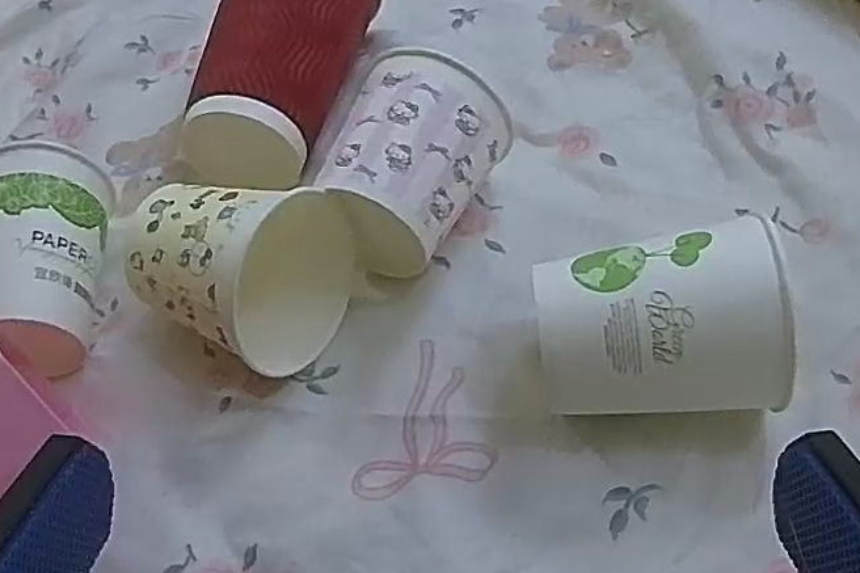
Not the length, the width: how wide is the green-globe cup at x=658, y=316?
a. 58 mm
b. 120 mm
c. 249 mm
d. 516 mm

a. 58 mm

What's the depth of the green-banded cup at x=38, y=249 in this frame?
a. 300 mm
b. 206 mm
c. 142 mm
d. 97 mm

a. 300 mm

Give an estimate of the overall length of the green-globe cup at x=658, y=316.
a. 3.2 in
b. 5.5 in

a. 3.2 in

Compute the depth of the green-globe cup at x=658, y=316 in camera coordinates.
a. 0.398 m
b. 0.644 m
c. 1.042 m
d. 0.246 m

d. 0.246 m

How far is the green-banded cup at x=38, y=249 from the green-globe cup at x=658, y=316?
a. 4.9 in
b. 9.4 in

b. 9.4 in

